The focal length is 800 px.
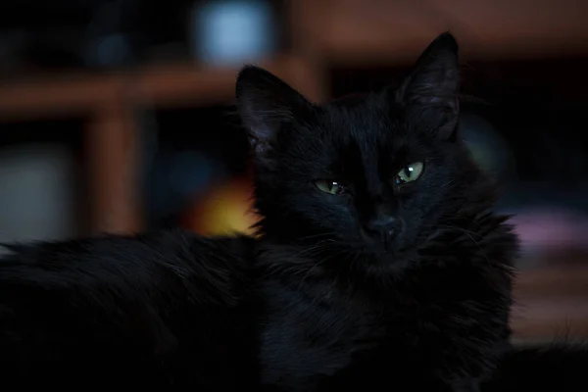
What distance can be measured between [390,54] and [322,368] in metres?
1.43

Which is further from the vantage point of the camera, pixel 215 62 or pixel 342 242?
pixel 215 62

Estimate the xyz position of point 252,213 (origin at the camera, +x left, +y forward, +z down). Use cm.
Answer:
(7, 127, 3)

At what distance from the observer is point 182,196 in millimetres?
2615

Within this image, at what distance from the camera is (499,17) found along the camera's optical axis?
2.24 meters

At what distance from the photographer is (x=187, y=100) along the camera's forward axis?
236 cm

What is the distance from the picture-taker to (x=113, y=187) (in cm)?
231

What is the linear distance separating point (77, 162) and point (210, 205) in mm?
481

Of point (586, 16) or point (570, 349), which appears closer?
point (570, 349)

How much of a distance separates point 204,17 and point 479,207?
1525mm

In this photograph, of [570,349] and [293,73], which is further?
[293,73]

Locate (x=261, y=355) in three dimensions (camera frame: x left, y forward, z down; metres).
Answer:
(0.04, 1.07, 0.21)

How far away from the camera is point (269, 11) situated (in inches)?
98.7

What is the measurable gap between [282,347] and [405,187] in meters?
0.28

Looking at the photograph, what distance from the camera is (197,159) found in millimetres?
2660

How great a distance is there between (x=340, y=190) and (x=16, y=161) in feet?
5.72

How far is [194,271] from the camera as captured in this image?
117 centimetres

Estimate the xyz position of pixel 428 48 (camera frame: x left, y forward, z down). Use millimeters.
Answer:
(-196, 1161, -214)

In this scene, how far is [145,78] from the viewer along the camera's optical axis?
7.61 feet

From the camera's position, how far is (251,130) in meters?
1.26

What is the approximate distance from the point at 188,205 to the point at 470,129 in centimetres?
93
